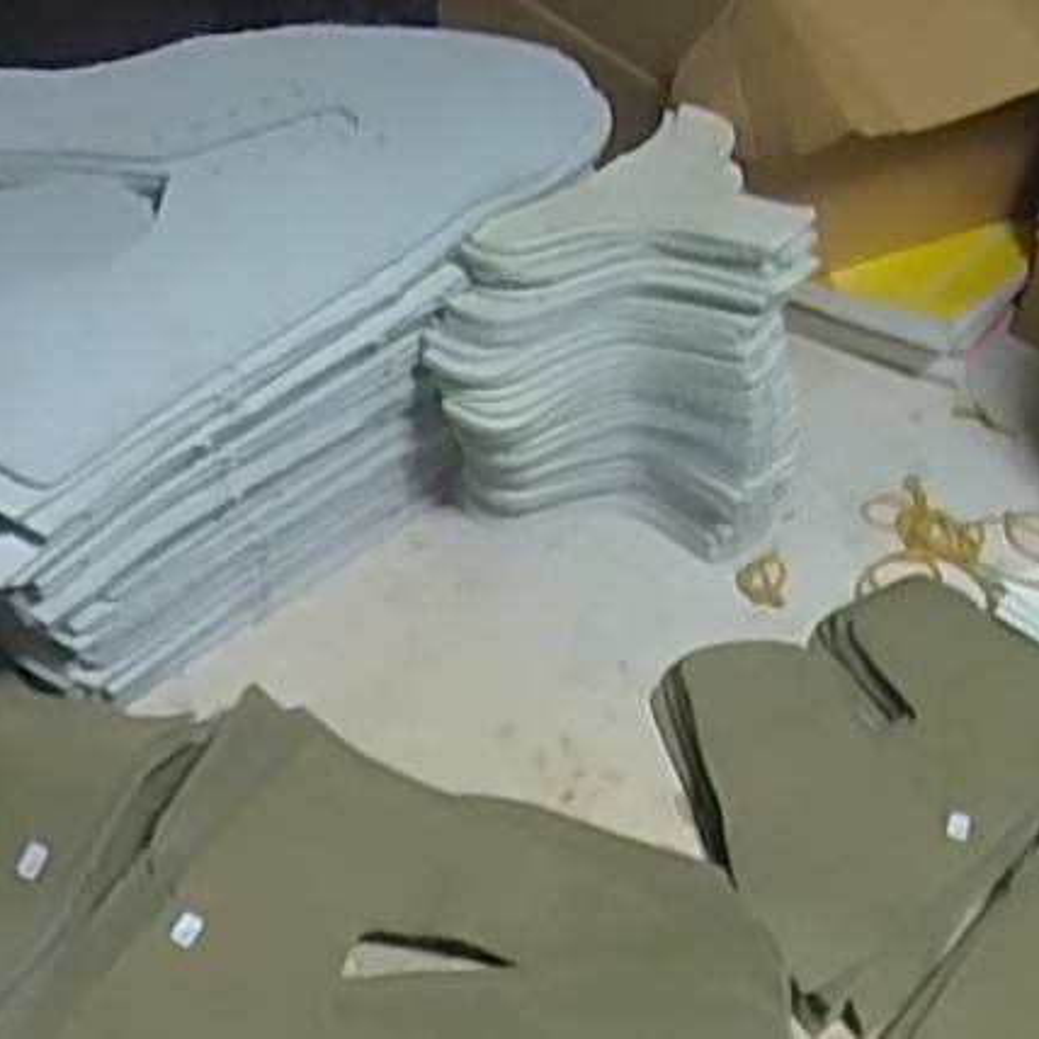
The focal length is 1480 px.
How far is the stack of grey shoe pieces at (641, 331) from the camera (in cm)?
50.8
